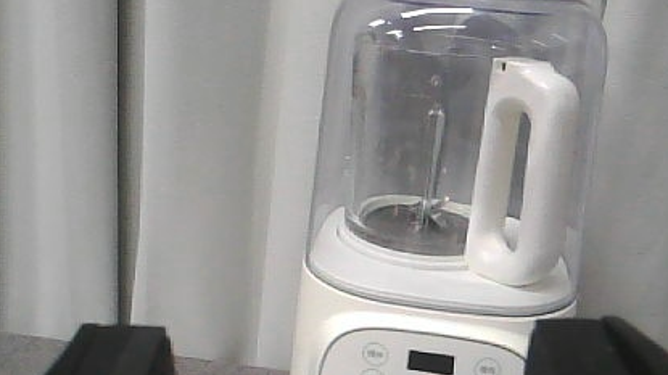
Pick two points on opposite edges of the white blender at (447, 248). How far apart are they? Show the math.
Actual span ≈ 20.1 cm
Edge pixels: (308, 231), (575, 265)
Span in the image = √((575 − 308)² + (265 − 231)²) = 269 px
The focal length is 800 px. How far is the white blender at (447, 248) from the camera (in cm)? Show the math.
Distance = focal length × actual span / span in the image = 800 × 20.1 / 269 = 59.8 cm
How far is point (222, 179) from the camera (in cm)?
72.7
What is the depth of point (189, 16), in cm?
67.9
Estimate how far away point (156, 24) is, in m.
0.678
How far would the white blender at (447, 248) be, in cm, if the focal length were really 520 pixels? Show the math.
Distance = focal length × actual span / span in the image = 520 × 20.1 / 269 = 38.9 cm
